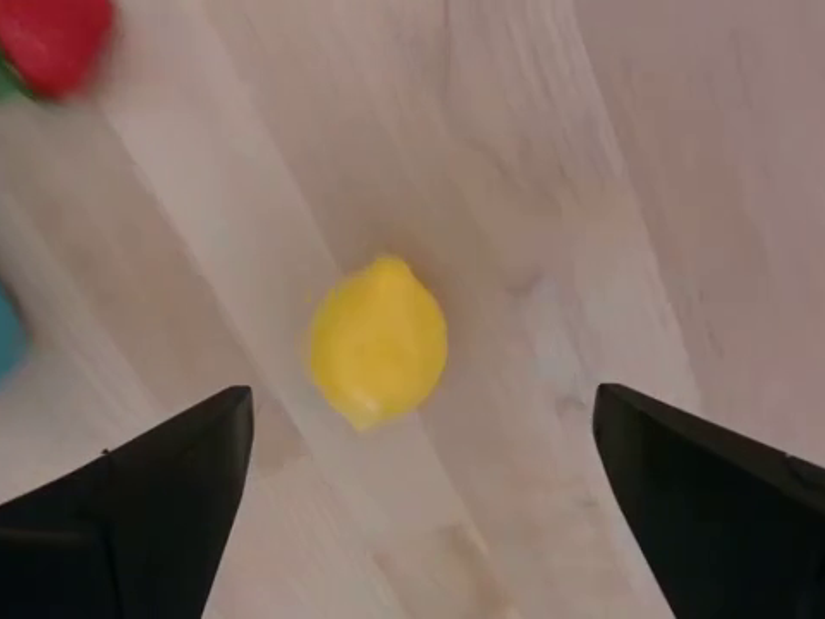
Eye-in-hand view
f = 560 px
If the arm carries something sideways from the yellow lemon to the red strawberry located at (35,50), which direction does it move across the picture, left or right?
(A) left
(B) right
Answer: A
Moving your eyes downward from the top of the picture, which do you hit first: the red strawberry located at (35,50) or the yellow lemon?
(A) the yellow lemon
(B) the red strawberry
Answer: B
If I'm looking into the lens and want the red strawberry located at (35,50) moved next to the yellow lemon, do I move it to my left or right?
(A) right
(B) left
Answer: B
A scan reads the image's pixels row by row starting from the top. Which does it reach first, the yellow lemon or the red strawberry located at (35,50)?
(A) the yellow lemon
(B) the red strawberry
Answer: B
